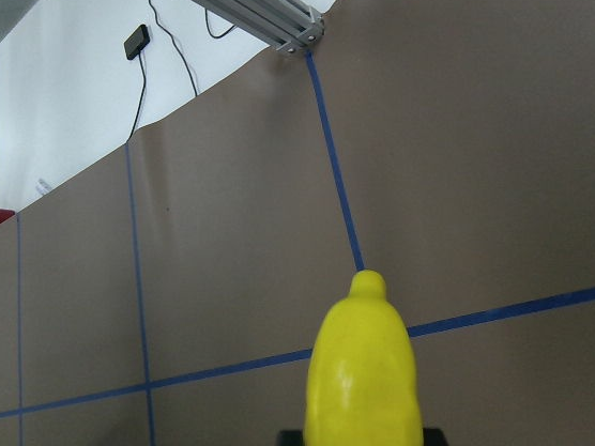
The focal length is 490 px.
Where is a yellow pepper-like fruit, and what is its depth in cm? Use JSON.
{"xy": [363, 403], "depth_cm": 13.8}
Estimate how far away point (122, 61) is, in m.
1.106
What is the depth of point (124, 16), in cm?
112.8
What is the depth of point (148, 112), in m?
1.017
